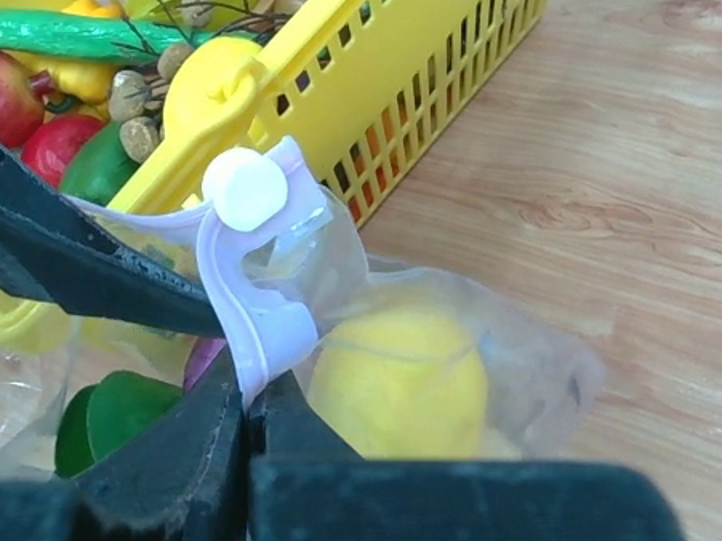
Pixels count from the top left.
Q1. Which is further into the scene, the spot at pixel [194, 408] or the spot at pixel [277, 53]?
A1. the spot at pixel [277, 53]

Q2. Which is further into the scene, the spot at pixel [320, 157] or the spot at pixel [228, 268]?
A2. the spot at pixel [320, 157]

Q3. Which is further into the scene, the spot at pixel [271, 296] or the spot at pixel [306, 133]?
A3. the spot at pixel [306, 133]

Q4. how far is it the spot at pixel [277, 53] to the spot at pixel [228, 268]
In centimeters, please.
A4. 18.2 cm

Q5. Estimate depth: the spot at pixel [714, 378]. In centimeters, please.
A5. 43.0 cm

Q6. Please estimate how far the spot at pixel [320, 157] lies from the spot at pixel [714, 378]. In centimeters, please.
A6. 26.7 cm

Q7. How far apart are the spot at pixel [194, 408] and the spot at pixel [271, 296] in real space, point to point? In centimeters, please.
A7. 3.2 cm

